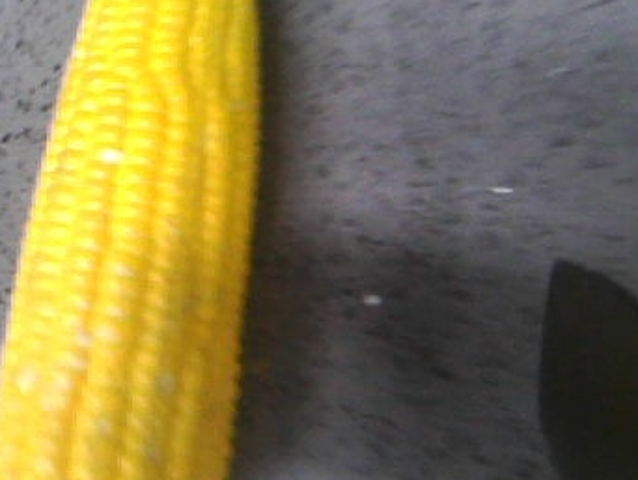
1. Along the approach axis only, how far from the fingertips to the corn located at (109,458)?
Estimated 4.0 centimetres.
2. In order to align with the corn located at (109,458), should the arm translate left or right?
My answer: left.
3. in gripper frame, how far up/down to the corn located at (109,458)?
Move 4.8 centimetres down.
